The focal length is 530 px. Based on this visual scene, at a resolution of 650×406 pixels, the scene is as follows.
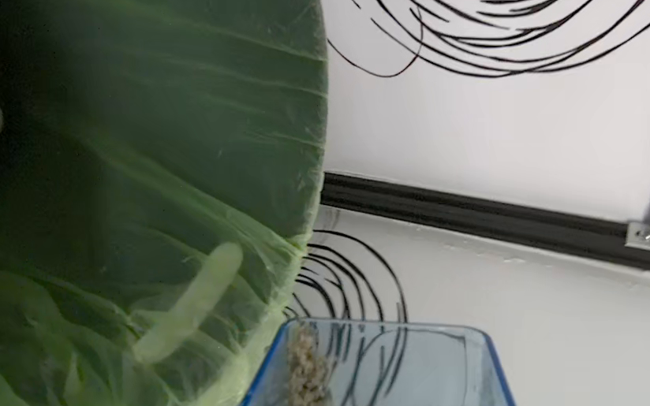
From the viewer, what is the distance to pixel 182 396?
187 millimetres

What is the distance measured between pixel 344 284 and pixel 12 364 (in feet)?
1.411

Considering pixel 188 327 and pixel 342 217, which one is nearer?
pixel 188 327

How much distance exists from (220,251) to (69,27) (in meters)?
0.135

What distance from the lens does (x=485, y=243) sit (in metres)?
0.575

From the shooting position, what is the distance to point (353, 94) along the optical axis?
57.4cm

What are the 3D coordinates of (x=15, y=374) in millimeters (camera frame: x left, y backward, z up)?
(101, -184, -53)

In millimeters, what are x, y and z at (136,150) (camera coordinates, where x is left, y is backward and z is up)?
(93, -276, 24)

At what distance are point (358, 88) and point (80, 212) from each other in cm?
35.1

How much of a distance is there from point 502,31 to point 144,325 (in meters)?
0.367

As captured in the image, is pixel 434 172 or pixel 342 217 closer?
pixel 434 172

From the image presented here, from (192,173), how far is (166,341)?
8.1 centimetres

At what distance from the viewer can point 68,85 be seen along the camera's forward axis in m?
0.295

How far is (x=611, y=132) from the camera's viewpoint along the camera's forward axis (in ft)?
1.472

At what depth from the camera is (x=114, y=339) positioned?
0.208 m

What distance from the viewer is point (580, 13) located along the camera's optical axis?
0.398m

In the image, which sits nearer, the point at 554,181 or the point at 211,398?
the point at 211,398

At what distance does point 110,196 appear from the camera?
274mm

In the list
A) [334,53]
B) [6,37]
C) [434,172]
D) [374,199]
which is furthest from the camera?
[374,199]

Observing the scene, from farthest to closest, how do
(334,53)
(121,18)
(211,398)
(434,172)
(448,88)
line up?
(434,172) → (334,53) → (448,88) → (121,18) → (211,398)

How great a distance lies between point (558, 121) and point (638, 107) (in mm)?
68

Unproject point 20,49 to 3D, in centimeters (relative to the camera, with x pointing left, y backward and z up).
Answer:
(16.1, -30.0, 7.7)

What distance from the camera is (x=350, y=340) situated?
14.0cm
